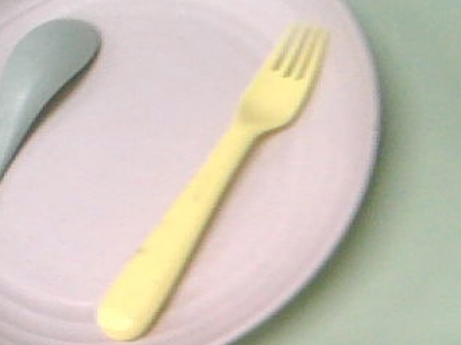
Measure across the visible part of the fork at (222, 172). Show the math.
True size: about 16.2 cm
Edge pixels: (109, 337), (321, 29)
Size in pixels = sqrt((321 - 109)^2 + (337 - 29)^2) = 374 px
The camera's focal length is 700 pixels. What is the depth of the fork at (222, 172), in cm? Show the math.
Depth = focal length * true size / size in pixels = 700 * 16.2 / 374 = 30.3 cm
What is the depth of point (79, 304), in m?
0.292
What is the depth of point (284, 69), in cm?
32.1
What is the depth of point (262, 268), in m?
0.285
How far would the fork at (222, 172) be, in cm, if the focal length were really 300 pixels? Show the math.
Depth = focal length * true size / size in pixels = 300 * 16.2 / 374 = 13.0 cm
